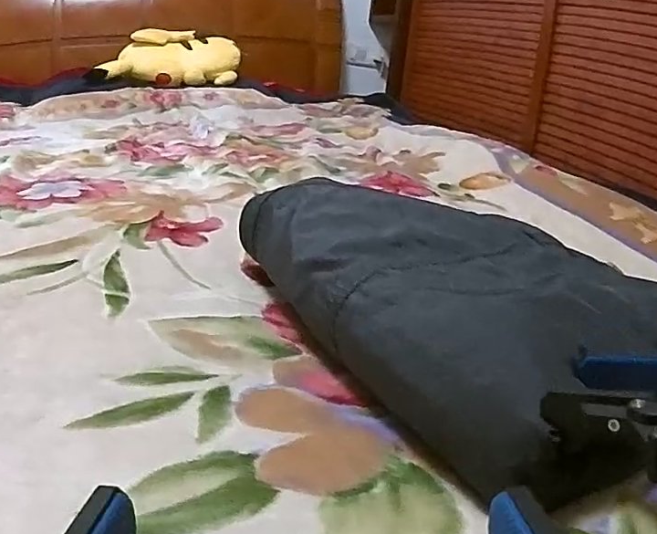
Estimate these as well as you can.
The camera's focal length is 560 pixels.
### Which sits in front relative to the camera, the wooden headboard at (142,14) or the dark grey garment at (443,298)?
From the camera's viewpoint, the closer of the wooden headboard at (142,14) and the dark grey garment at (443,298) is the dark grey garment.

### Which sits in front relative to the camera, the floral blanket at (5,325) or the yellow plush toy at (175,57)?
From the camera's viewpoint, the closer of the floral blanket at (5,325) and the yellow plush toy at (175,57) is the floral blanket.

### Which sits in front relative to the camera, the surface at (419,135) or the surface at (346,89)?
From the camera's viewpoint, the closer of the surface at (419,135) and the surface at (346,89) is the surface at (419,135).

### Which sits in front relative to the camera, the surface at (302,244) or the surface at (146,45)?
From the camera's viewpoint, the closer of the surface at (302,244) and the surface at (146,45) is the surface at (302,244).

